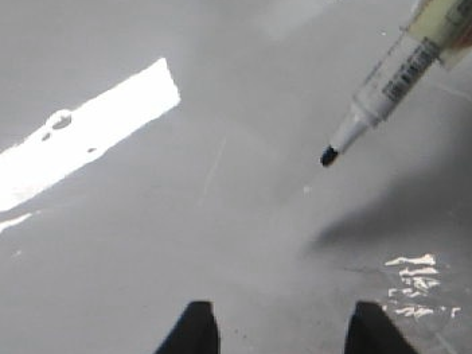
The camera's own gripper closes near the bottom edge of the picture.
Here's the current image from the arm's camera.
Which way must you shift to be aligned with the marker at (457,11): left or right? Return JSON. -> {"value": "right"}
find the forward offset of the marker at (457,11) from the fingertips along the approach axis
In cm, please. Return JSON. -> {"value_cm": 12.3}
